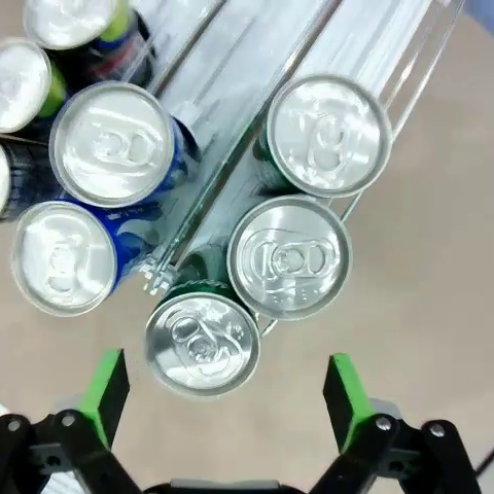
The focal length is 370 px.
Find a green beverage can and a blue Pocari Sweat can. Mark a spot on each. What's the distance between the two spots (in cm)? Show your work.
Green beverage can: at (203, 333), depth: about 15.6 cm
Blue Pocari Sweat can: at (74, 249), depth: about 15.0 cm
Difference in the image plane: about 6.6 cm
Depth difference = 15.6 - 15.0 = 0.6 cm
Total distance = sqrt(difference in the image plane^2 + depth difference^2) = sqrt(6.6^2 + 0.6^2) = 6.6 cm
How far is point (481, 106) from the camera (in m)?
0.260
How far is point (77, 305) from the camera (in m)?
0.157
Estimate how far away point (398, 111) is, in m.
0.266
